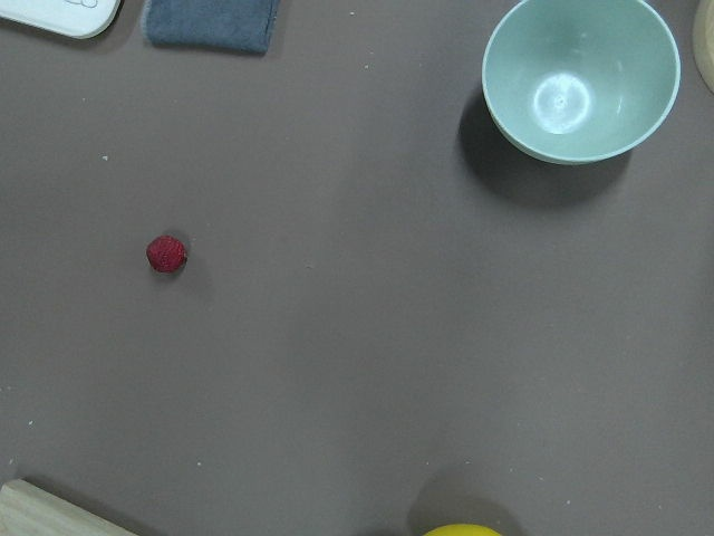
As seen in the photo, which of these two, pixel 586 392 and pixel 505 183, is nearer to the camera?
pixel 586 392

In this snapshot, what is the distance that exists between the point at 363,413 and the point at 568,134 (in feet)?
0.905

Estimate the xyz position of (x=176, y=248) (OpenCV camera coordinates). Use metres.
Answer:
(-0.154, -0.015, 0.437)

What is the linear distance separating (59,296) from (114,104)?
0.186m

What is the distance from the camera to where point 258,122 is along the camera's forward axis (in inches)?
18.13

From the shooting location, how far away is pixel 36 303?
47.5 centimetres

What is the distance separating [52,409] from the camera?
46.1cm

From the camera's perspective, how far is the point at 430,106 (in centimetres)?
43.7

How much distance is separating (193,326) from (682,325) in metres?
0.391

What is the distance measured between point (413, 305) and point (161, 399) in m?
0.232

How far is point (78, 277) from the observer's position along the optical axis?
47.1 cm

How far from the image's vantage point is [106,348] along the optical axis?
1.506 ft

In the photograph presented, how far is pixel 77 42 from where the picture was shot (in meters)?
0.500

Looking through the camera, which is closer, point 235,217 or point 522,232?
point 522,232

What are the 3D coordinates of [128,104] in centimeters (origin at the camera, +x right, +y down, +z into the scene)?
(-21.5, -15.2, 48.3)

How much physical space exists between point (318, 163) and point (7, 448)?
38.0 centimetres

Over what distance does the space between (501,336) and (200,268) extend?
0.858 ft

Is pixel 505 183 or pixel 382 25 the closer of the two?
pixel 505 183

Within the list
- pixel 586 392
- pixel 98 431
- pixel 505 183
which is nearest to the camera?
pixel 586 392

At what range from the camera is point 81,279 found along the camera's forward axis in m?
0.470

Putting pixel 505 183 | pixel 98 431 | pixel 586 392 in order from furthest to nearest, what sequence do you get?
pixel 98 431 → pixel 505 183 → pixel 586 392

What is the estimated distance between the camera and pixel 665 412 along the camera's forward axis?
38.2cm

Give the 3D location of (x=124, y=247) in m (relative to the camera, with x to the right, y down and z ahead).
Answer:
(-0.212, -0.017, 0.467)
